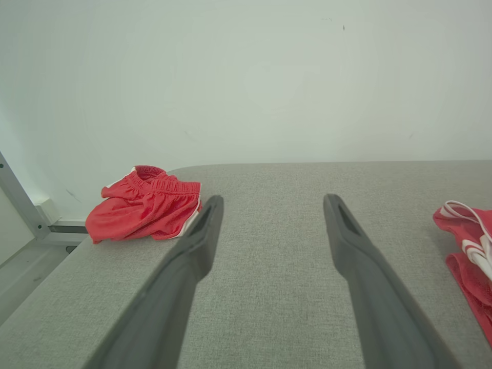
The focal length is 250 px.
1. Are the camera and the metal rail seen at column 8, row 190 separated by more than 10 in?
yes
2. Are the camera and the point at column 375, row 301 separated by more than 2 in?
yes
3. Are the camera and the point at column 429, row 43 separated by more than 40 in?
no
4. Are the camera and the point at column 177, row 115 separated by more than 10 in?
yes
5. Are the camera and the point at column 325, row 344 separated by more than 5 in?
yes
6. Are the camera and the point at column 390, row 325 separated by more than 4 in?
no
